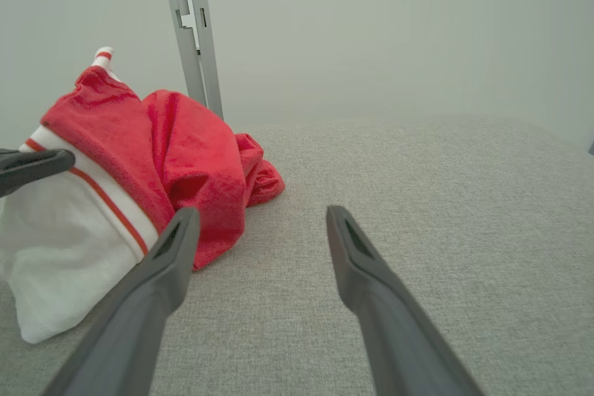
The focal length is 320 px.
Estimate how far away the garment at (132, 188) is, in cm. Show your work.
True size ~ 18.9 cm
Endpoints: (19, 322), (203, 106)
Size in pixels = sqrt((203 - 19)**2 + (322 - 106)**2) = 284 px
Depth = focal length * true size / size in pixels = 320 * 18.9 / 284 = 21.3 cm
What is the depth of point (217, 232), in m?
0.227
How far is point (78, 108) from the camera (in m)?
0.184
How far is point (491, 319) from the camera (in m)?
0.192
